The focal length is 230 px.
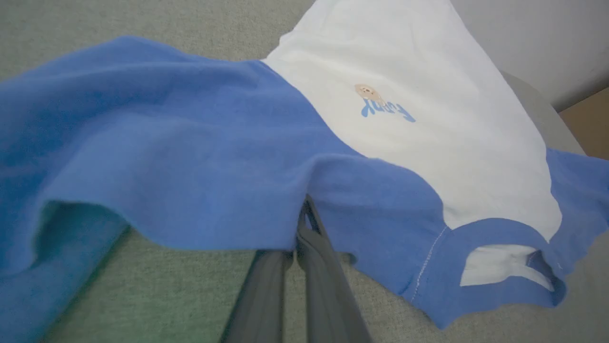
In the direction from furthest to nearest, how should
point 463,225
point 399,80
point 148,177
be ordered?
point 399,80 > point 463,225 > point 148,177

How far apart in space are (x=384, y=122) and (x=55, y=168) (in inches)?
7.73

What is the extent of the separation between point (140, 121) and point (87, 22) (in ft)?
0.34

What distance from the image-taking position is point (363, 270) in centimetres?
13.4

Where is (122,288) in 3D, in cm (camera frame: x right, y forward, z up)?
(-7.7, 9.5, -4.5)

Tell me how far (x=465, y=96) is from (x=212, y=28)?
0.811ft

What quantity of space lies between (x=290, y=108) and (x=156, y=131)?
78 millimetres

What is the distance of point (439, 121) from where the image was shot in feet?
0.71

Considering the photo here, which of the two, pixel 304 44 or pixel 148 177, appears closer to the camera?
pixel 148 177

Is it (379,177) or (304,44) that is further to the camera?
(304,44)

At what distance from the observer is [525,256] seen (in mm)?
198

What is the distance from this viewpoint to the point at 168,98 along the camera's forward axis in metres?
0.12

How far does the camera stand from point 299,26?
20.2 cm

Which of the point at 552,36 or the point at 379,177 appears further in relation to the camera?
the point at 552,36

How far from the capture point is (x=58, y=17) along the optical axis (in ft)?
0.44

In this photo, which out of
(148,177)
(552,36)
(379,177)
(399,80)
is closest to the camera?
(148,177)

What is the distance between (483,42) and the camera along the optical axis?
52.0 cm

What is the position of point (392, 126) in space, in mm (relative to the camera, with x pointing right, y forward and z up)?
(71, 186, 44)

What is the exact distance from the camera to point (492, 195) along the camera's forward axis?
0.21 m

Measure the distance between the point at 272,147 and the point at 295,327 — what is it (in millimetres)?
92

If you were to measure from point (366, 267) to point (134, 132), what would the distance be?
5.26 inches

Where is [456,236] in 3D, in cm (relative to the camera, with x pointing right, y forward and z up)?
(11.5, 17.2, -4.0)

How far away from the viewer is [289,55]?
17.8 cm
